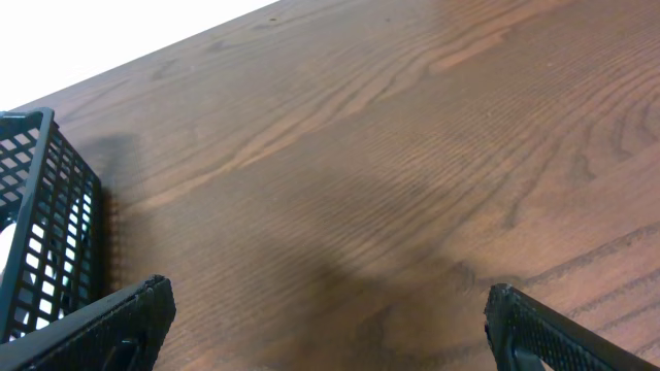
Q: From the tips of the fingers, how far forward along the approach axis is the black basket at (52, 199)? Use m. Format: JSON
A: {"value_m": 0.138}
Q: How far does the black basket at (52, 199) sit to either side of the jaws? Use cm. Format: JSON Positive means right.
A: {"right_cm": -19.8}
